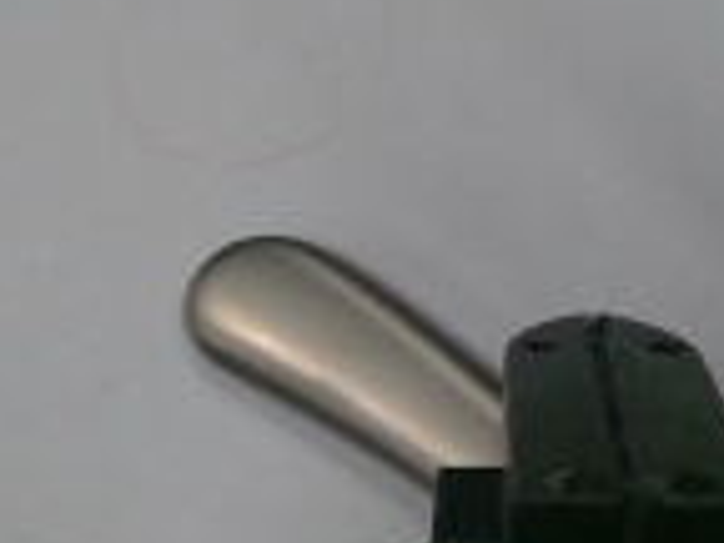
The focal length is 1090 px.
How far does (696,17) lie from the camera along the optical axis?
141mm

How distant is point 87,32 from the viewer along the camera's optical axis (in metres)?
0.161

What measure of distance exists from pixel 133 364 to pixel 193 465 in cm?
1.6

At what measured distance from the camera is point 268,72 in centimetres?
15.1

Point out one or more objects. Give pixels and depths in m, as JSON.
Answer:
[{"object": "spoon", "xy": [334, 344], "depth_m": 0.131}]

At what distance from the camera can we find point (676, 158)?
0.132 metres

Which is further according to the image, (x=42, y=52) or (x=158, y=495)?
(x=42, y=52)

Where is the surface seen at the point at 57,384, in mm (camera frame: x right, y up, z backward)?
(-36, -14, -137)

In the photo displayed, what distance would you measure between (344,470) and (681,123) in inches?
2.35

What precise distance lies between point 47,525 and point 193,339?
0.027m

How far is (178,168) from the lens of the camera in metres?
0.147

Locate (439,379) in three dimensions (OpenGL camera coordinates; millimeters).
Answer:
(9, -13, -125)

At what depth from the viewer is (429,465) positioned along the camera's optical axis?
0.381ft

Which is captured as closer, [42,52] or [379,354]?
[379,354]

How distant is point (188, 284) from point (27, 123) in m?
0.036

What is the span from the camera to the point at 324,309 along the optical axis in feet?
0.436

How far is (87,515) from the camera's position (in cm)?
12.8
